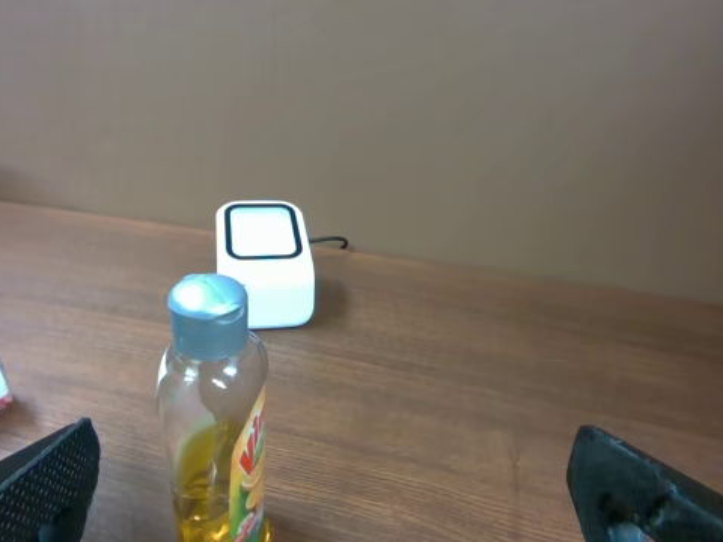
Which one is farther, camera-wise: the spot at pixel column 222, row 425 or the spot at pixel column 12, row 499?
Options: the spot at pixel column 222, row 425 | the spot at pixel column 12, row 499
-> the spot at pixel column 222, row 425
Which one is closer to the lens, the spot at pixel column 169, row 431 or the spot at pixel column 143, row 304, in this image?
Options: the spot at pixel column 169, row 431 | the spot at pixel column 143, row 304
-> the spot at pixel column 169, row 431
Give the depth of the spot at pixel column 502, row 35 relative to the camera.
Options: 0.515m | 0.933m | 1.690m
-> 0.515m
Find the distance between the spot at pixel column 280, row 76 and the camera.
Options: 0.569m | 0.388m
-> 0.569m
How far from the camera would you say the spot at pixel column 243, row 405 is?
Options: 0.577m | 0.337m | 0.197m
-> 0.197m
